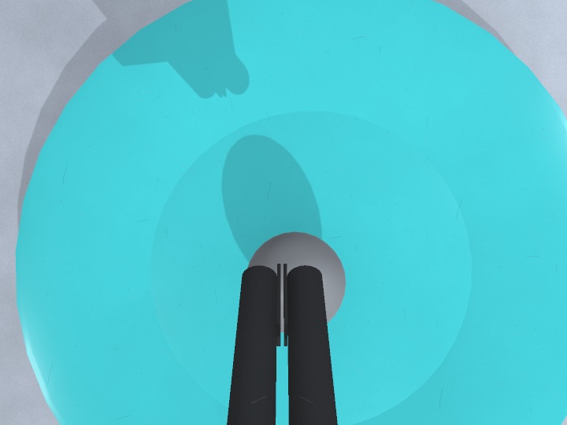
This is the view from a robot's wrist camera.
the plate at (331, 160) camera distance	18.8 centimetres
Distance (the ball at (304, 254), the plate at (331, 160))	5.7 centimetres
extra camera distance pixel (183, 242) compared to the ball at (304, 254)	3.7 centimetres
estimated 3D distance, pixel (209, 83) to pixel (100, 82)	4.8 centimetres
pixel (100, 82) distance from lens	17.4 centimetres
